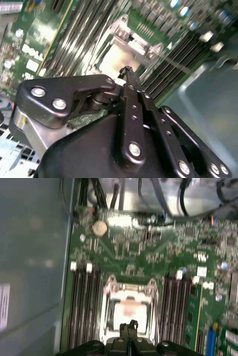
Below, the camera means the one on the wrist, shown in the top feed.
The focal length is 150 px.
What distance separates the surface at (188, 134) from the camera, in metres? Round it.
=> Roughly 0.11 metres
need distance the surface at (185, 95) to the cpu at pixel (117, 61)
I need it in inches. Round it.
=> Roughly 4 inches
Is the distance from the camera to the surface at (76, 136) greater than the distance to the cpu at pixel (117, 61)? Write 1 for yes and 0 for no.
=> 0
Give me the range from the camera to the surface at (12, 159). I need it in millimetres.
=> Roughly 226 millimetres
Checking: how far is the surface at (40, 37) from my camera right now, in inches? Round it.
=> Roughly 7 inches
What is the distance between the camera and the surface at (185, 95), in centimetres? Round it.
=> Roughly 20 centimetres
